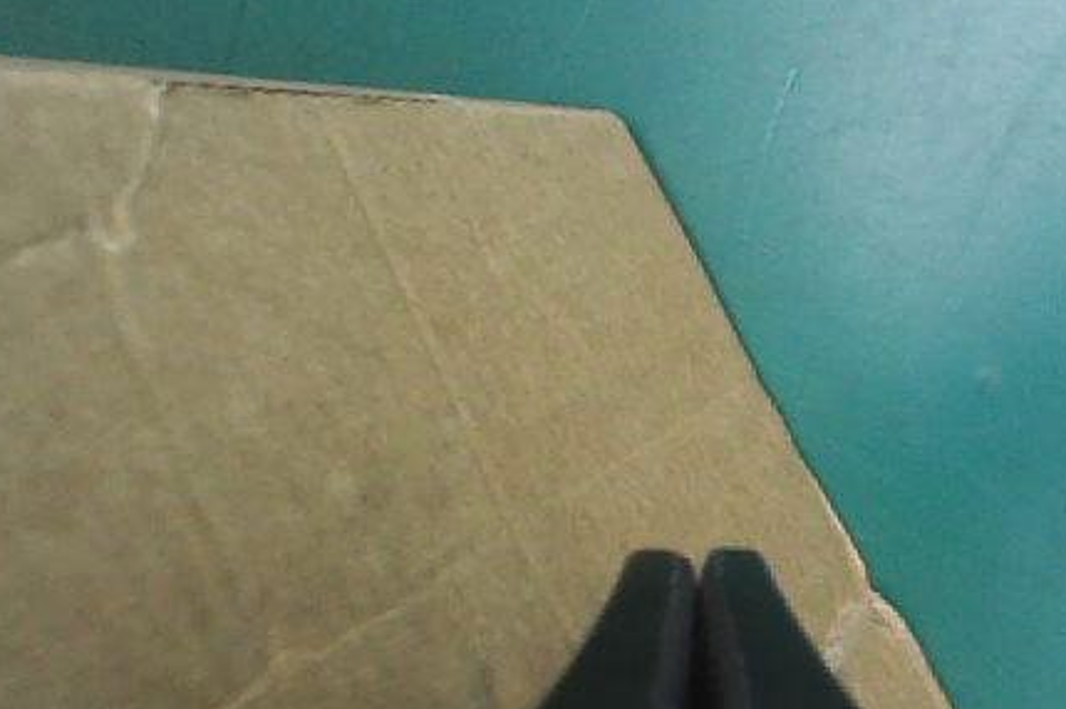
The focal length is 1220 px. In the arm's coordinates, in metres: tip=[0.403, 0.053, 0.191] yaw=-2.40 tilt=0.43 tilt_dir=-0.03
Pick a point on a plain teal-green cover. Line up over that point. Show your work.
Plain teal-green cover: pixel (1049, 102)
Spot straight below the gripper: (878, 453)
Offset right in the image ≈ 0.029 m
Offset up in the image ≈ 0.066 m
Image right, in the arm's axes = (cos(yaw), sin(yaw)) = (cos(-2.40), sin(-2.40)) = (-0.737, -0.675)
Image up, in the arm's axes = (-sin(yaw), cos(yaw)) = (0.675, -0.737)
Move = offset right × image right + offset up × image up = 0.029 × (-0.737, -0.675) + 0.066 × (0.675, -0.737) = (0.023, -0.068) m
Goal = tip + move = (0.403, 0.053) + (0.023, -0.068) = (0.426, -0.015) m
Length of the move = √(0.023² + (-0.068)²) = 0.072 m
Lined up before moving (within 0.02 m)? 0.072 ≥ 0.02, so no
